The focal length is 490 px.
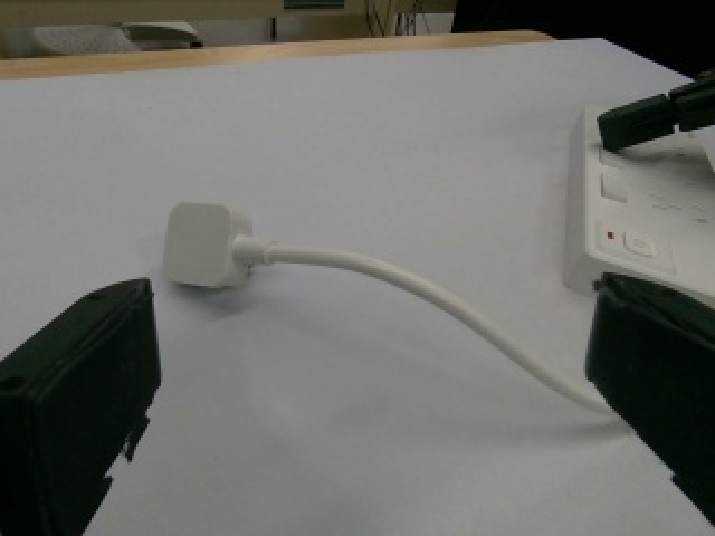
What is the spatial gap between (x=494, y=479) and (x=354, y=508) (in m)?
0.053

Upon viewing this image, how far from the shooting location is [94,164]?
277 mm

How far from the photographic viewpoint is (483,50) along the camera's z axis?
55.0cm

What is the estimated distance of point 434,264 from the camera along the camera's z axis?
26.1 cm

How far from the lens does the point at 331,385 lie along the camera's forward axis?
7.67 inches

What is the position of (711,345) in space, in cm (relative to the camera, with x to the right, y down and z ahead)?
(4.8, 1.0, 6.9)

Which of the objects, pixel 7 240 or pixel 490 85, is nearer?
pixel 7 240

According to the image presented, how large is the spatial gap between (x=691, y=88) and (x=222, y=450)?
0.344 m

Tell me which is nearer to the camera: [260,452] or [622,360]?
[622,360]

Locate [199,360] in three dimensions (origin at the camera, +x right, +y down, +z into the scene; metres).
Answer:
(-0.064, 0.038, 0.192)

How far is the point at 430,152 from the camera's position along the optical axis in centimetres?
35.2

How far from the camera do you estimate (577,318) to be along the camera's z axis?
0.248m

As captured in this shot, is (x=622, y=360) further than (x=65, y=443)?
Yes

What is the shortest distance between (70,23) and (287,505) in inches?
56.49

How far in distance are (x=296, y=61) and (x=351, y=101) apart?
9.1cm

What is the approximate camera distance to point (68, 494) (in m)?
0.063

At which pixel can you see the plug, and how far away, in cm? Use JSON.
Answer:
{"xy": [202, 244], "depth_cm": 20.3}

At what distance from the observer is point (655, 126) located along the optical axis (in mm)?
320
